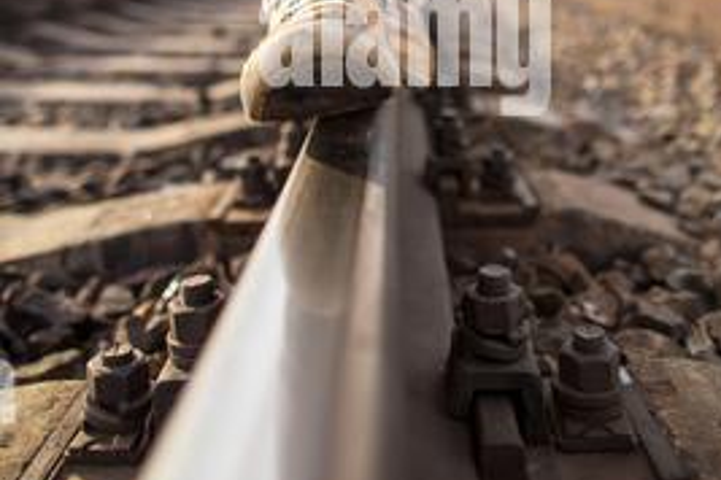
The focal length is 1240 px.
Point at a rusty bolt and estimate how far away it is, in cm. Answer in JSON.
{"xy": [193, 316], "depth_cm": 80.6}
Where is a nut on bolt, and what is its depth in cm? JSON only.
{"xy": [117, 389], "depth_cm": 78.0}
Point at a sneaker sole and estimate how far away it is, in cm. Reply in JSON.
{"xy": [303, 98], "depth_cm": 91.8}
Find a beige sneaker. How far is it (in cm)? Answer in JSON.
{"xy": [322, 49], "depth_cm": 88.7}
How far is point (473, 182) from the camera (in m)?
1.322
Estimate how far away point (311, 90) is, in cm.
91.3
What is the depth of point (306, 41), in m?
0.889
